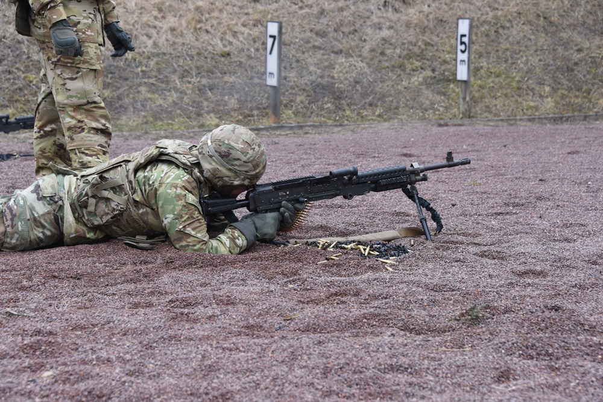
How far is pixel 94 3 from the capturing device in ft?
33.8

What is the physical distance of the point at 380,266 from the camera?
699 cm

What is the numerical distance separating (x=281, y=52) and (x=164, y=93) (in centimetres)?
321

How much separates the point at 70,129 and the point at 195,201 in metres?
2.85

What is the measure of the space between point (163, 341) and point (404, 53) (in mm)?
22355

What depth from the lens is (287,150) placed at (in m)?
17.5

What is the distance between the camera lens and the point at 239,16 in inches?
1086

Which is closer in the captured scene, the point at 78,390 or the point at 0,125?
the point at 78,390

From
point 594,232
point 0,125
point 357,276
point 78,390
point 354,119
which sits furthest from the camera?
point 354,119

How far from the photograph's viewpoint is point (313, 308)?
5.65 m

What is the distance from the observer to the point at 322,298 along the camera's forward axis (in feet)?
19.5

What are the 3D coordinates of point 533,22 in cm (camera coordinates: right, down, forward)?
(510, -392, 2792)

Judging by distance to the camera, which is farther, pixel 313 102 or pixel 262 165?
pixel 313 102

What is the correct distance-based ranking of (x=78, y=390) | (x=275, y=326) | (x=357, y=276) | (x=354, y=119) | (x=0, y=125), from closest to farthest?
(x=78, y=390)
(x=275, y=326)
(x=357, y=276)
(x=0, y=125)
(x=354, y=119)

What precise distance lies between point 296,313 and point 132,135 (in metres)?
15.1

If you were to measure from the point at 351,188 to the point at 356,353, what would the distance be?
3.63 meters

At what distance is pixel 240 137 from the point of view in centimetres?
728

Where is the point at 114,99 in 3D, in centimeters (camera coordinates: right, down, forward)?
(-343, -187, 2327)

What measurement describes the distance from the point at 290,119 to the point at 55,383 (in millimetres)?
19240

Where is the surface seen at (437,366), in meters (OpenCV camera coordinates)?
(0.48, 0.59, 4.53)

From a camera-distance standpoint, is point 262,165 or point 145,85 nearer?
point 262,165

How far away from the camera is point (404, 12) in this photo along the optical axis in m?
28.6

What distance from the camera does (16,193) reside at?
777 cm
